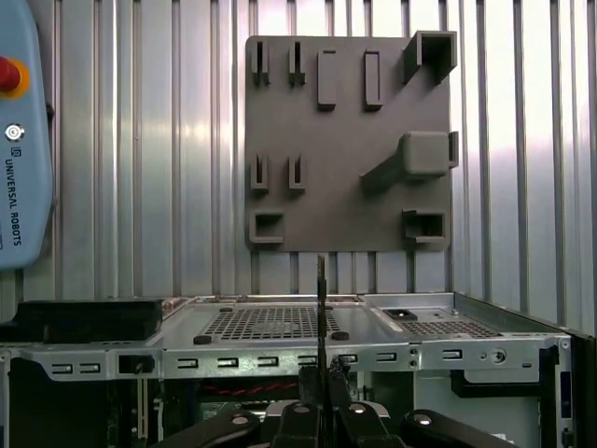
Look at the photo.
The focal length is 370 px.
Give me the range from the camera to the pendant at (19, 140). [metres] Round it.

0.33 m

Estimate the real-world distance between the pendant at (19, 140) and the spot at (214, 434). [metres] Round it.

0.36 m

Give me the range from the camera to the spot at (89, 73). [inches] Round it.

15 in

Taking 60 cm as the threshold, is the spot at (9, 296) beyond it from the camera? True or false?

false

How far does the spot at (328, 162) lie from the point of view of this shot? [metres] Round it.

0.37 m

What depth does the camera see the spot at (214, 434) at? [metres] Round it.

0.10 m

